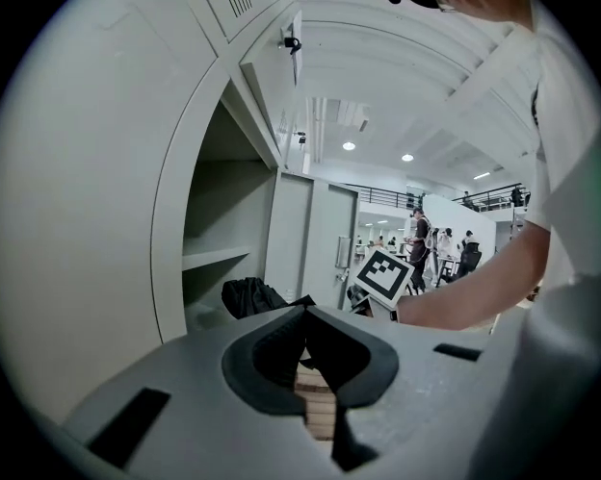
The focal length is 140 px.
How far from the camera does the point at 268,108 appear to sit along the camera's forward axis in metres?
0.19

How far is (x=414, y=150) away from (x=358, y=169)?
2.25 meters

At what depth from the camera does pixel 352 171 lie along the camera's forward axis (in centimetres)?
534.1

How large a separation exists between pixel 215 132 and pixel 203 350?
0.33 metres

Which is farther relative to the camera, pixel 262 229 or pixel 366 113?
pixel 366 113

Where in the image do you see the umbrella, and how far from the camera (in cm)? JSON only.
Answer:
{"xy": [247, 295], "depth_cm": 21.7}

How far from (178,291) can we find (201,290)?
0.37 m

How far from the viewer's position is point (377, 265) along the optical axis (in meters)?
0.18

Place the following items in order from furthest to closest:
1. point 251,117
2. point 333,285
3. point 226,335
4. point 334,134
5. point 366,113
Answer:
point 334,134, point 366,113, point 333,285, point 251,117, point 226,335

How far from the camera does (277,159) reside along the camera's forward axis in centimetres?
31.9

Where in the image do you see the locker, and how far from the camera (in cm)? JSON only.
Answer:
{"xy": [222, 233], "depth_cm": 37.6}

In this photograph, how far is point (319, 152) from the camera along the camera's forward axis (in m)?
5.37

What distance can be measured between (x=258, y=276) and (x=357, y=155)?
6.27 meters

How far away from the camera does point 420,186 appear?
4.65 metres

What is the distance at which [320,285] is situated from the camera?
40.7cm

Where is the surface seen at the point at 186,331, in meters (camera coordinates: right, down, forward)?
(-0.110, 0.089, 0.106)

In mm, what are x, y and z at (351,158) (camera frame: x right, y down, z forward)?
(2029, -3291, 5189)

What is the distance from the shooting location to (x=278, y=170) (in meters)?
0.34
